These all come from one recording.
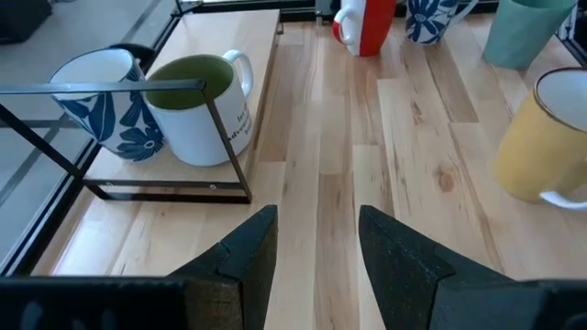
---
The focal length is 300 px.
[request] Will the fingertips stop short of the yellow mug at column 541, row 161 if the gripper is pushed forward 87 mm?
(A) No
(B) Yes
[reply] B
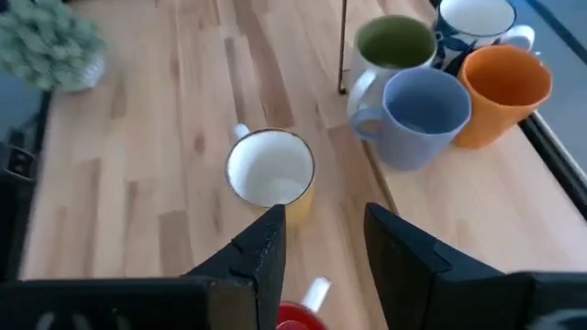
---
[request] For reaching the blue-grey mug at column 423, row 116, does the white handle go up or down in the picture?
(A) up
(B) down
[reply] B
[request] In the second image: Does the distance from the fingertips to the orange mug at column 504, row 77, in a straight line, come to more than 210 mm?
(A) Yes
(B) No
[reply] A
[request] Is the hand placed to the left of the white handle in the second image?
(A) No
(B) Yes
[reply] B
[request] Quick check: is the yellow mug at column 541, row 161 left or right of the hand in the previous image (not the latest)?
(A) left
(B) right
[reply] B
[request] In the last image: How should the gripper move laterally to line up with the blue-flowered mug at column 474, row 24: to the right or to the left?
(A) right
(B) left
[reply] A
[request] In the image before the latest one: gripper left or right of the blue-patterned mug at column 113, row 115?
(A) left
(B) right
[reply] B
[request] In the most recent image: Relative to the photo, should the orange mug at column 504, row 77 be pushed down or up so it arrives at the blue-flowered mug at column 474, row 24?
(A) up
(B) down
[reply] A
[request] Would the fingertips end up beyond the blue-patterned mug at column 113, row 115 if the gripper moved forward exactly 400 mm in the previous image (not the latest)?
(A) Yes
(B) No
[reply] A
